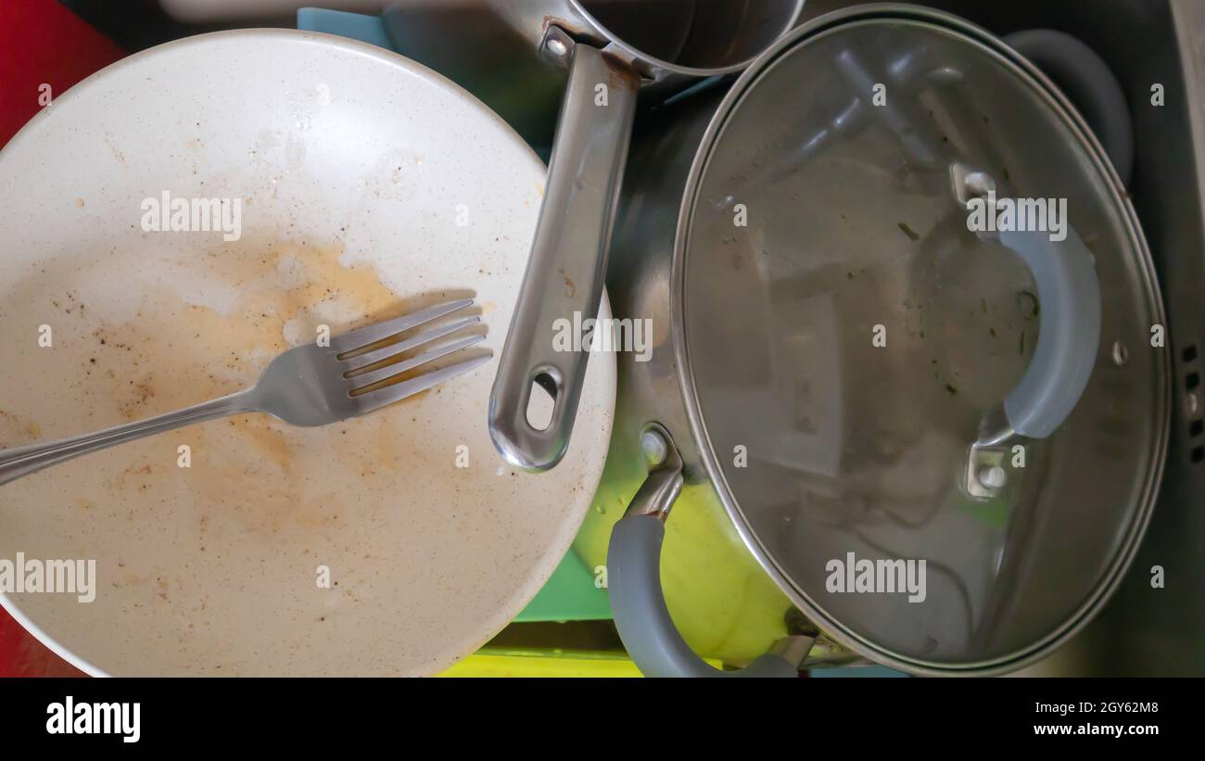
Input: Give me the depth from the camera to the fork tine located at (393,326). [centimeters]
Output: 36.9 centimeters.
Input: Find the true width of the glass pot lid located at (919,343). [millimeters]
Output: 224 millimeters.
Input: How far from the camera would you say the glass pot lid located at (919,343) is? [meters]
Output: 0.356 meters.
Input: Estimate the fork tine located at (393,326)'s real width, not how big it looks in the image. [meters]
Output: 0.005 meters.
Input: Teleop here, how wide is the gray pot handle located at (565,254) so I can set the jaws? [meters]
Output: 0.022 meters.
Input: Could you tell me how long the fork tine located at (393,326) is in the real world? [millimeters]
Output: 53 millimeters.
